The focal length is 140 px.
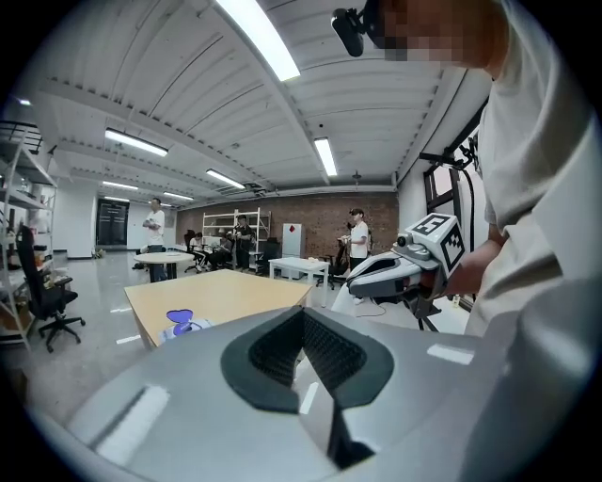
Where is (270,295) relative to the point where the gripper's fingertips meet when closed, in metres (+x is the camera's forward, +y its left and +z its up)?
(0.817, 0.212, -0.334)

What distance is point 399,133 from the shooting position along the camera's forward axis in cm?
174.4

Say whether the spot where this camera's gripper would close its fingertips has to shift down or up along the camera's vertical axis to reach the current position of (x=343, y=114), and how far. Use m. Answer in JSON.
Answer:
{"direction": "up", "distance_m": 1.865}

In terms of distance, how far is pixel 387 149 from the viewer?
2.249 meters

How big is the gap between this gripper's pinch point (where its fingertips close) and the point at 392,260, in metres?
0.175

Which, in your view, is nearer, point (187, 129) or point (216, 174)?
point (187, 129)

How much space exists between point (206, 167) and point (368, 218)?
4.787 meters

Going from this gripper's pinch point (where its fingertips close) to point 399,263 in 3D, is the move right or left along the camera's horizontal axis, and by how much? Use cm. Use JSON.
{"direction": "right", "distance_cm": 14.2}

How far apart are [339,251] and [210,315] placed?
10.196 ft

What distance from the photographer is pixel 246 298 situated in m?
0.836

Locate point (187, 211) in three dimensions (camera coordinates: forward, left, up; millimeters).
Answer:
(5406, 5113, 1256)

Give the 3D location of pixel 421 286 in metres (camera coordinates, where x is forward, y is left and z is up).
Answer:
(0.169, -0.183, -0.072)

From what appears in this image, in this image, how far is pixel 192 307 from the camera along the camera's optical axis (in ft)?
2.027

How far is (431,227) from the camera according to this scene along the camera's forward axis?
176mm

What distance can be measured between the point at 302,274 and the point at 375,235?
2374 mm

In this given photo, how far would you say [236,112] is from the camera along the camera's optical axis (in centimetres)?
159.6

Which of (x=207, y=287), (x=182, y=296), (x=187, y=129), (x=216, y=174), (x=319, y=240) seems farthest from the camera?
(x=319, y=240)

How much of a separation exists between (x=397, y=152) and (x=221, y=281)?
358.6 cm

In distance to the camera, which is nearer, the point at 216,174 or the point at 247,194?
the point at 216,174

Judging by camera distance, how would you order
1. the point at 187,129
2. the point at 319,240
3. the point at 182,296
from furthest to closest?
the point at 319,240, the point at 187,129, the point at 182,296

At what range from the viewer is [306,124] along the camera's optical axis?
1.908 m

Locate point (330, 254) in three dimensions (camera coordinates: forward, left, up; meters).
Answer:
(4.177, -0.914, -0.472)

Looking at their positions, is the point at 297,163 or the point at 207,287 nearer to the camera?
the point at 207,287

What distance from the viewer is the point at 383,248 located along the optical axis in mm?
3618

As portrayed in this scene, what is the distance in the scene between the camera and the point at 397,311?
2.062 meters

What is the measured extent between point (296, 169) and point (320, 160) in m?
0.983

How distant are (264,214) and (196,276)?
402.4 cm
